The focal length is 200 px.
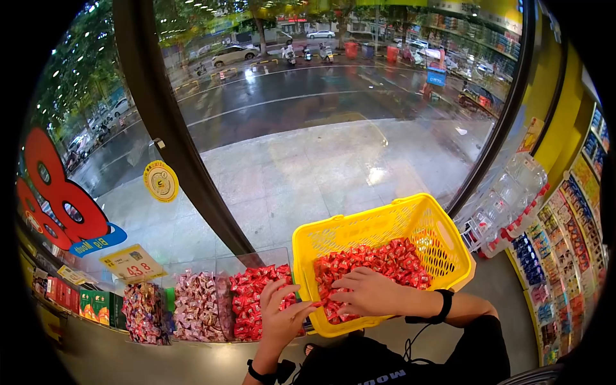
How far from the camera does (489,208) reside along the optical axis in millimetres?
1163

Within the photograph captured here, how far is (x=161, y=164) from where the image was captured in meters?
0.275

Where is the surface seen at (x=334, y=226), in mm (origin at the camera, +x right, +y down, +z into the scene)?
(56, 77, 563)

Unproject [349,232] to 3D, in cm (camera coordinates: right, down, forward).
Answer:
(10.6, 10.3, 60.7)

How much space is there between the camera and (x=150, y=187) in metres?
0.289

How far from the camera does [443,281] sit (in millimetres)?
491

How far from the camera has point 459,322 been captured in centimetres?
26.8

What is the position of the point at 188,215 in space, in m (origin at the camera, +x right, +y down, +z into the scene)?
(-1.700, 0.204, 2.244)

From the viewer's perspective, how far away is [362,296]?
31.7 cm

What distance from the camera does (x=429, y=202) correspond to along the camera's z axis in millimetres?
574

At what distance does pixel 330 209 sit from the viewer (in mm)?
2058

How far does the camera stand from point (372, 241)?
2.298ft

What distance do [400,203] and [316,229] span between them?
27.4cm
